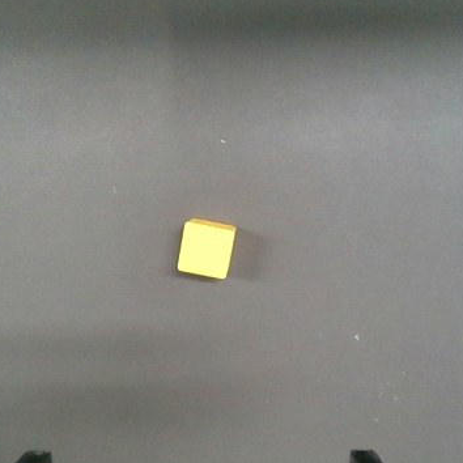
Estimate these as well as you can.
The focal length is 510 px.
Q: Judging by the image, how wide do you think the yellow block is (inches)? Answer in JSON.
A: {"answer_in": 2.0}
